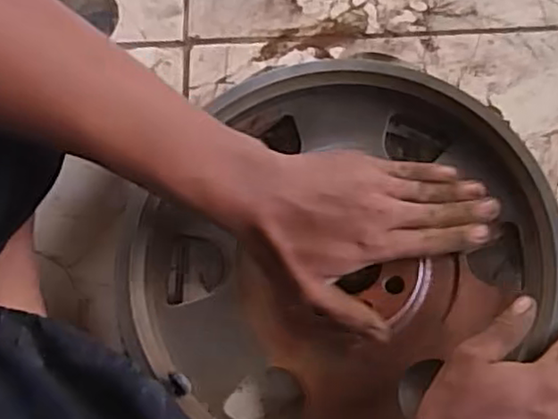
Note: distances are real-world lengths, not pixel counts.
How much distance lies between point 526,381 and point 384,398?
4.20 inches

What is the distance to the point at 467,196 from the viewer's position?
480 millimetres

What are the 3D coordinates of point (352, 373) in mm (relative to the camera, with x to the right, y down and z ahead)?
(51, 114, 454)

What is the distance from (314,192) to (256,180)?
0.04 metres

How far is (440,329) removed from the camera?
46.3 cm

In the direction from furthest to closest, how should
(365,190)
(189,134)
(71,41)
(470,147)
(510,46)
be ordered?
(510,46) > (470,147) > (365,190) > (189,134) > (71,41)

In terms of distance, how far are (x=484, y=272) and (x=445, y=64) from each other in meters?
0.20

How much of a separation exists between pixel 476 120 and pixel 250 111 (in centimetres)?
17.8

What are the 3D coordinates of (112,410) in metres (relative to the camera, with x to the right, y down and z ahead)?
(-0.096, 0.118, 0.407)

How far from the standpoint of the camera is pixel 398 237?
0.45 metres

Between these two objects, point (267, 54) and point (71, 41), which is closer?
point (71, 41)

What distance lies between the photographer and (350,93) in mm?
524

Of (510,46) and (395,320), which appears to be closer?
(395,320)

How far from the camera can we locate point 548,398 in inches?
14.37

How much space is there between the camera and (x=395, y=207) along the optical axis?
1.475ft

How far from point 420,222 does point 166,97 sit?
0.633 feet

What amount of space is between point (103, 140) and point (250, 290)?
0.17m

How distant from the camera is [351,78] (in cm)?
51.7

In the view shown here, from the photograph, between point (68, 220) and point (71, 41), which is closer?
point (71, 41)

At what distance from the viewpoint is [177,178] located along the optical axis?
0.39 m

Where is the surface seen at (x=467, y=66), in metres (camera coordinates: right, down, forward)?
(0.166, -0.126, 0.561)

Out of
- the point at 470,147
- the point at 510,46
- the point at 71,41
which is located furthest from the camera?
the point at 510,46

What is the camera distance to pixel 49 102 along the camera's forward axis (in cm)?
34.9
